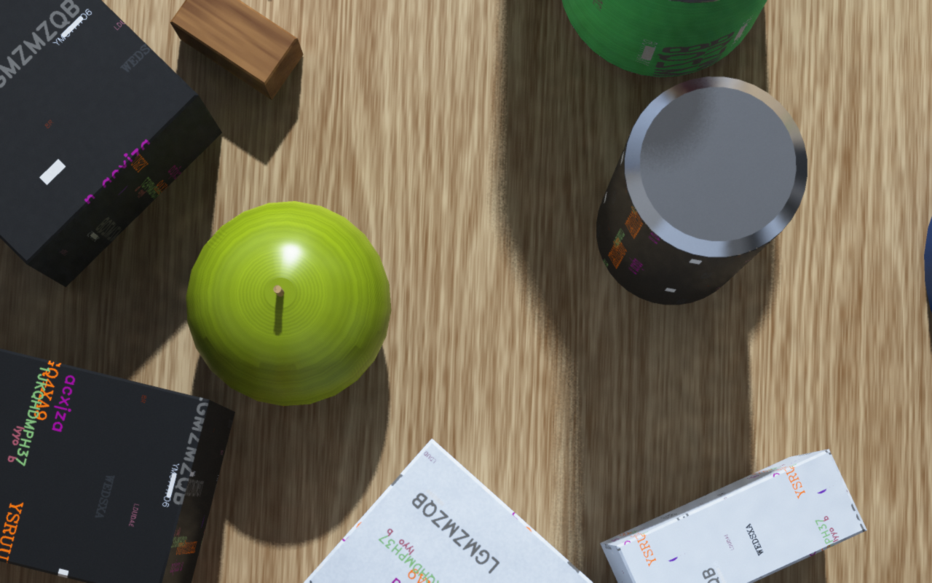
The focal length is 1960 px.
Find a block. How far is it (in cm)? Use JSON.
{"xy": [239, 41], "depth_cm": 67.8}
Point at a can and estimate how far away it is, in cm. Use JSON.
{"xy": [700, 189], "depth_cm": 56.2}
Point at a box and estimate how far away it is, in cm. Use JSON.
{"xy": [743, 527], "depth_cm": 60.8}
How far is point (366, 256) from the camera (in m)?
0.65
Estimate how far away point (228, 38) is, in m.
0.68
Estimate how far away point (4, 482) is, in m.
0.61
